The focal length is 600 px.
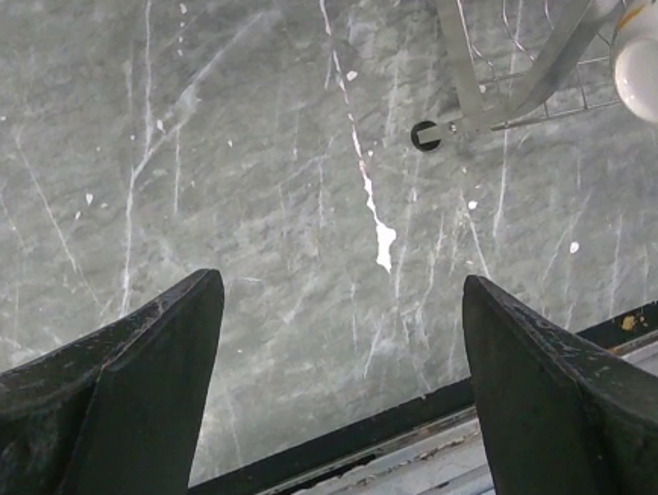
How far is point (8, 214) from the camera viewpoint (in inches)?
15.00

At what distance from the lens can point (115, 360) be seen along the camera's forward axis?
9.1 cm

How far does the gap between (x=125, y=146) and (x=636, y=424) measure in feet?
1.269

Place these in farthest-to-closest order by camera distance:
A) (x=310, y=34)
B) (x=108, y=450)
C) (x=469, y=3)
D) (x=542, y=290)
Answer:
(x=542, y=290) → (x=469, y=3) → (x=310, y=34) → (x=108, y=450)

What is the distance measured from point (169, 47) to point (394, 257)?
0.224 meters

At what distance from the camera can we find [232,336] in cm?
42.8

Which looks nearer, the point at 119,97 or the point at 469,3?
the point at 119,97

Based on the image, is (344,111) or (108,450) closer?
(108,450)

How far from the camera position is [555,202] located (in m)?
0.502

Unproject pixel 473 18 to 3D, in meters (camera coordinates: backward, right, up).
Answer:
(-0.469, 0.118, 0.186)

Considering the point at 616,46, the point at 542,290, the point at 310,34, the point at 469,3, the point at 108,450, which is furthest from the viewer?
the point at 542,290

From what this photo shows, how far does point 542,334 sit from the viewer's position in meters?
0.101

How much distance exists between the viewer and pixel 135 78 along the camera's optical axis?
398 millimetres

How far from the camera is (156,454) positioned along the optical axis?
0.105 meters

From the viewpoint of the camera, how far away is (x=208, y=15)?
16.08 inches

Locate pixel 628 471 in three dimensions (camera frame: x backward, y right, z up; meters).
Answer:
(-0.061, 0.031, -0.023)

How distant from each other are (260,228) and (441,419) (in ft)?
0.706

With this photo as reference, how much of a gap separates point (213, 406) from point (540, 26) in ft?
1.319

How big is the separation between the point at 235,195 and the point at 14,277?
0.496 feet

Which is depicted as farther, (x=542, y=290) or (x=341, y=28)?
(x=542, y=290)

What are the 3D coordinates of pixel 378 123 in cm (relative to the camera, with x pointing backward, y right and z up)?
(-45.0, 3.8, 9.5)

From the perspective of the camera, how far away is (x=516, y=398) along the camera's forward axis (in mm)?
101

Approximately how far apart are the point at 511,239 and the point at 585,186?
8.9 cm
